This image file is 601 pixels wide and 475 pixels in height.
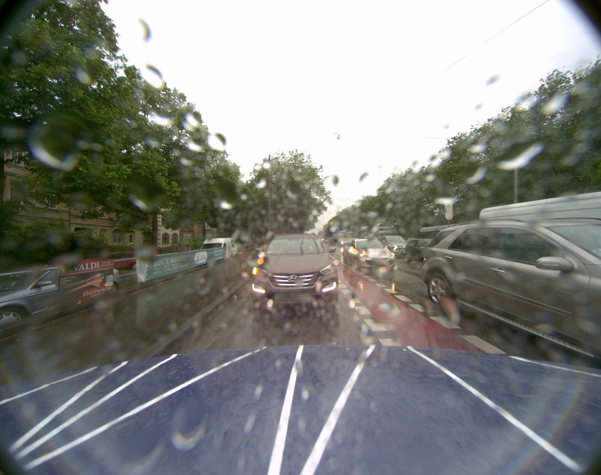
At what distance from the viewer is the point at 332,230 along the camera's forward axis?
43.9 m

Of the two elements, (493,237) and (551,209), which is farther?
(551,209)

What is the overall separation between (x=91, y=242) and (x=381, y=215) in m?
65.5

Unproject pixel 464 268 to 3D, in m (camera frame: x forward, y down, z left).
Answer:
(3.71, 0.50, -2.86)

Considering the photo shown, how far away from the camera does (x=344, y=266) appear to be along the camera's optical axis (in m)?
12.1

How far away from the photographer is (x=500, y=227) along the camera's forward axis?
6391mm

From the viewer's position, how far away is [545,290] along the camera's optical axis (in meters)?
2.48

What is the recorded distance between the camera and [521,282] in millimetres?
2757

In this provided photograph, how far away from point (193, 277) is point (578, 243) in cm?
999

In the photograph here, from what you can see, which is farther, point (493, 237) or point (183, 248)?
point (183, 248)

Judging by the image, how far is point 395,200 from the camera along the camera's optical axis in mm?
54338

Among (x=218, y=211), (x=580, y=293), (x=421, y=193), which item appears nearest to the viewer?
(x=580, y=293)

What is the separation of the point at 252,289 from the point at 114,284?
380 cm

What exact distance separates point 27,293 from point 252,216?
46.9 m

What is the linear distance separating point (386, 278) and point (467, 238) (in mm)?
4838

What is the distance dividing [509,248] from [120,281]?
813 centimetres

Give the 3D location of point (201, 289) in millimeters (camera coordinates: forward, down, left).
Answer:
(6512, 1538, 3106)

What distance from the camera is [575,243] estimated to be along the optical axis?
8.74ft

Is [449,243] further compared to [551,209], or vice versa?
[551,209]

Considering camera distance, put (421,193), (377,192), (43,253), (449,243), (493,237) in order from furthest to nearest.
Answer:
1. (377,192)
2. (421,193)
3. (43,253)
4. (449,243)
5. (493,237)

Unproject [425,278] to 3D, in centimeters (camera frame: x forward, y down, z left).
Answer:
(474, 87, -278)

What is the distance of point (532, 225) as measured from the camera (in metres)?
5.55

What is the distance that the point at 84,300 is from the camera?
444 cm
